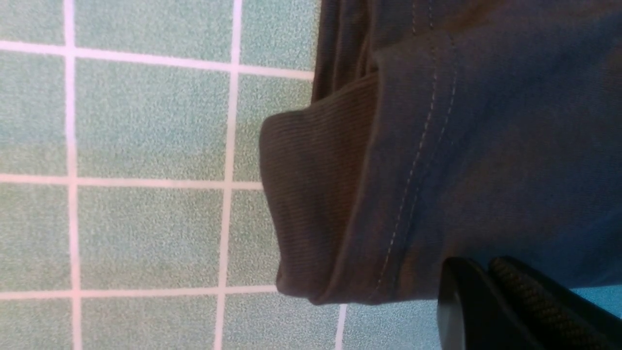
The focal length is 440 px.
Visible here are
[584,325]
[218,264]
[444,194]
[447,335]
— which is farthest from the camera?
[218,264]

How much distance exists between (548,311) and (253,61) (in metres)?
0.107

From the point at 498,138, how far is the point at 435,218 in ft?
0.097

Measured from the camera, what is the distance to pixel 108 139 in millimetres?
138

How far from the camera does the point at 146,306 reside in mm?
154

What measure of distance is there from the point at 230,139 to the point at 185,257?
0.044 meters

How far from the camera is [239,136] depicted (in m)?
0.147

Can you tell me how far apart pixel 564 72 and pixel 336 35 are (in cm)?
6.8

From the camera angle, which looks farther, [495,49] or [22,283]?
[22,283]

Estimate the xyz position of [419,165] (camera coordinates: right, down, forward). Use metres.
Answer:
(0.030, -0.004, 0.124)

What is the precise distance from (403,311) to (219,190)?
9.1cm

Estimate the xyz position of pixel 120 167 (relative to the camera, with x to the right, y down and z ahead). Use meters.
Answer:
(-0.061, -0.004, 0.141)

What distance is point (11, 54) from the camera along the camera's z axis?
126 millimetres

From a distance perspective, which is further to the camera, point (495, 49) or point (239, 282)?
point (239, 282)

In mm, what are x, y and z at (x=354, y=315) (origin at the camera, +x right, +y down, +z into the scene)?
(17, 54, 176)

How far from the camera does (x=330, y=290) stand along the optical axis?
0.131m

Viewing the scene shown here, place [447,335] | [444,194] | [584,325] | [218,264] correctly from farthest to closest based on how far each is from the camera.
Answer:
[218,264], [444,194], [447,335], [584,325]

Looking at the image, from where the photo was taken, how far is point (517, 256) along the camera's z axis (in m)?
0.133

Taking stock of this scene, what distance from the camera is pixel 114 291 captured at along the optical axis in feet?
0.493

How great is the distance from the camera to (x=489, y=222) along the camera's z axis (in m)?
0.129

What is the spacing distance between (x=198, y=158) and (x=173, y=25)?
0.137ft

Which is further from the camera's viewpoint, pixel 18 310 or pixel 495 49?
pixel 18 310

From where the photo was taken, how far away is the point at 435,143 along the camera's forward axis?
123 mm
